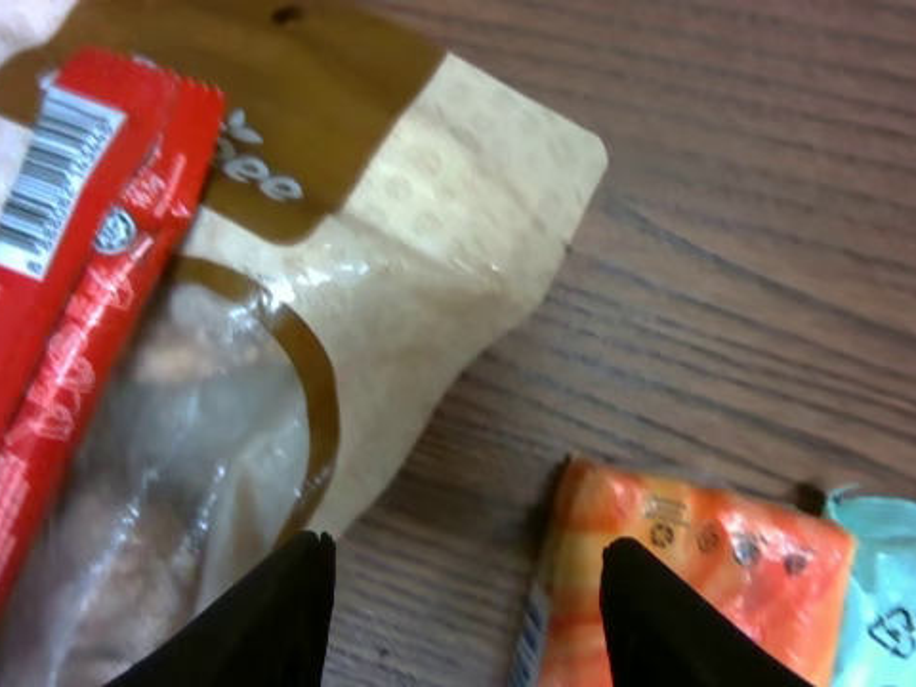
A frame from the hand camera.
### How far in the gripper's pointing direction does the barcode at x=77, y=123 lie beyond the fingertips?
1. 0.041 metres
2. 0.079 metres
1

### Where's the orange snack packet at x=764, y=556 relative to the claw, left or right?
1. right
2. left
1

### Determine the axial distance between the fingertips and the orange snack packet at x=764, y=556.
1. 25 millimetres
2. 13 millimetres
2

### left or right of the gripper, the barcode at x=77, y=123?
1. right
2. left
2

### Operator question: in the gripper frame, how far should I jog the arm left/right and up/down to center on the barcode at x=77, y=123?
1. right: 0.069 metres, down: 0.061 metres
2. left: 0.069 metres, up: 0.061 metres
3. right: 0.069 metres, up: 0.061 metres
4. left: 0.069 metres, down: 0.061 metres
2

